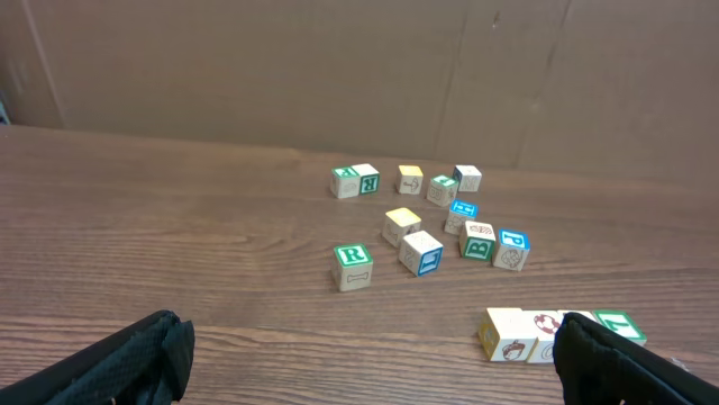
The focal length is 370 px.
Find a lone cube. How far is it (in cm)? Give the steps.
Location: (353, 264)
Edge pixels: (352, 244), (352, 289)
Span in the image = 289 - 244 = 45 px
Real span ~ 4.1 cm
Distance from the camera = focal length * real span / span in the image = 370 * 4.1 / 45 = 33.7 cm
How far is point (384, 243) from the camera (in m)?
0.406
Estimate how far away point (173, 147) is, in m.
0.561
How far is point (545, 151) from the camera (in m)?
0.629
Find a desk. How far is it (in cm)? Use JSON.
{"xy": [169, 248], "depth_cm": 36.3}
